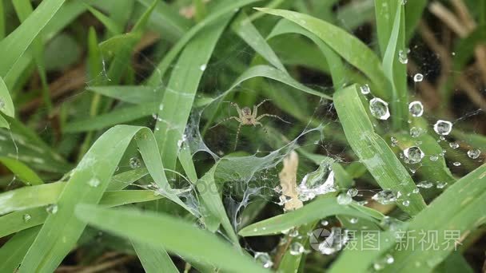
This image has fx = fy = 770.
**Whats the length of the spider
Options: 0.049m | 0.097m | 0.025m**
0.025m

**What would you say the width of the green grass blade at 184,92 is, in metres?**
0.009m.

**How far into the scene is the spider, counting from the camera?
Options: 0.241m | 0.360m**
0.241m

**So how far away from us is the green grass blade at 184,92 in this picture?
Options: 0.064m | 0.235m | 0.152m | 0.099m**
0.235m

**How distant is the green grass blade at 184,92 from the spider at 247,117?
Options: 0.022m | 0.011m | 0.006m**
0.022m

